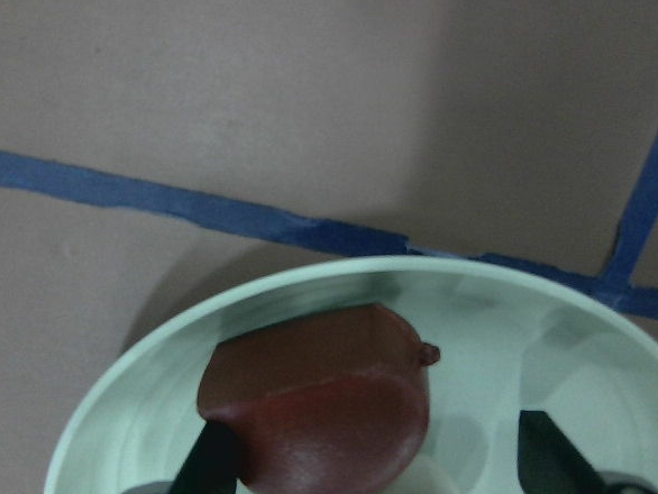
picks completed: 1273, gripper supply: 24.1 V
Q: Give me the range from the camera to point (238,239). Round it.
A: 15 cm or so.
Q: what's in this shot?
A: A rounded reddish-brown object with a small nub on one end sits in a pale round dish between dark gripper tips, on a grey-brown surface marked with blue strips.
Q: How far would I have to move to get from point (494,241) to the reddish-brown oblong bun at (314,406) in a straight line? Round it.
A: That's roughly 7 cm.
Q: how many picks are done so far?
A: 1273 picks have been completed.
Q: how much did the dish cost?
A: Can't tell from a photo
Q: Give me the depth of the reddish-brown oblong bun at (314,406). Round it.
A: The depth is 12 cm.
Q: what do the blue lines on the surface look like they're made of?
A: Adhesive tape
